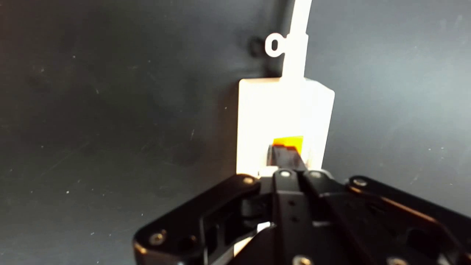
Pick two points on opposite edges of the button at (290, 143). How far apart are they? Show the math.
True size ~ 1.9 cm
Edges: (273, 140), (301, 145)
Size in pixels = sqrt((301 - 273)**2 + (145 - 140)**2) = 28 px
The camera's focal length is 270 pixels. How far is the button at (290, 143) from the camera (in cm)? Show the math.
Distance from the camera = focal length * true size / size in pixels = 270 * 1.9 / 28 = 18.3 cm
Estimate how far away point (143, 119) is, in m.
0.176
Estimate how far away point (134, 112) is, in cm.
17.2
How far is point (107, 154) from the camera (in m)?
0.178
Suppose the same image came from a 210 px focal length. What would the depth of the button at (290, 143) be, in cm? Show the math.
Distance from the camera = focal length * true size / size in pixels = 210 * 1.9 / 28 = 14.2 cm
